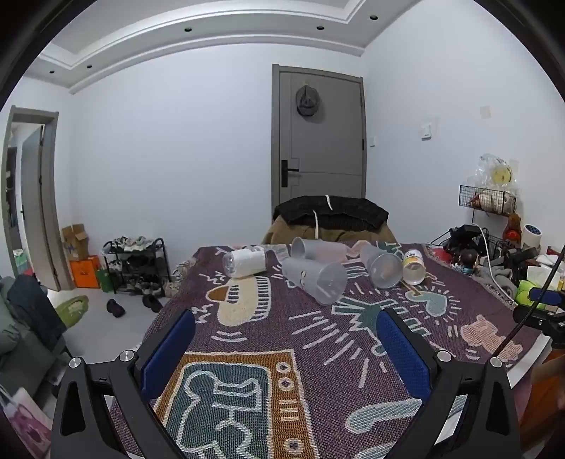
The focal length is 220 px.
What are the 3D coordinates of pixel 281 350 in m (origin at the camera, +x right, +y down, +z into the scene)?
(-0.004, 0.159, 0.301)

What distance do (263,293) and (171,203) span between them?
166.0 centimetres

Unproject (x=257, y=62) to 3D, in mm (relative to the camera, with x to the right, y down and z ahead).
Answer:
(-241, -1663, 1448)

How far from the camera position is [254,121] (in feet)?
5.381

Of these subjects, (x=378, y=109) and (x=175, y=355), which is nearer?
(x=175, y=355)

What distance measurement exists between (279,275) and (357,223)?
1.591ft

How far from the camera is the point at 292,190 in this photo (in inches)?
73.68

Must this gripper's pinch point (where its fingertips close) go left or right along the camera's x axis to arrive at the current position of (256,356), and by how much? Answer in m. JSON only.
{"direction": "left", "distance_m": 0.041}

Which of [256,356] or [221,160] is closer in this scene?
[256,356]

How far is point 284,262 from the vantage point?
1.729 feet

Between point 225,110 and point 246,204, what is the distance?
86.9 centimetres

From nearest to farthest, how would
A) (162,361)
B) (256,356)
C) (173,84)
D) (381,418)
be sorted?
(162,361) < (381,418) < (256,356) < (173,84)

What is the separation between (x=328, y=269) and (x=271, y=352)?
18.9 centimetres

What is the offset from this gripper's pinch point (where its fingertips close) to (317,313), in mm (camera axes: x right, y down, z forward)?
(64, 96, 268)

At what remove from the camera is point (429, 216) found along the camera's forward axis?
3.670 ft

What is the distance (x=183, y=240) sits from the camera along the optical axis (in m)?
1.855

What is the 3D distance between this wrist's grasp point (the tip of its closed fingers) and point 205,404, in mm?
195

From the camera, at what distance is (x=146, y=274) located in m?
1.676

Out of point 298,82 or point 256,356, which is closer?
point 256,356

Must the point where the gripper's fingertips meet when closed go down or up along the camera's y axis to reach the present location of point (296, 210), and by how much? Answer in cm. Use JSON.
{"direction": "up", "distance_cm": 18.0}

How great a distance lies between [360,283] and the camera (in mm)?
509

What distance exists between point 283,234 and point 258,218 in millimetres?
1060

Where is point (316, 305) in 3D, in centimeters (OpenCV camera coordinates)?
(6.5, 12.1, 42.4)

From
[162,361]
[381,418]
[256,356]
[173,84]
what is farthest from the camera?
[173,84]

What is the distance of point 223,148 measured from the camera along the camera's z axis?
1674 millimetres

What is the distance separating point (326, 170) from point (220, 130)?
1.002 m

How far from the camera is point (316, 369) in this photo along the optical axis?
0.863 feet
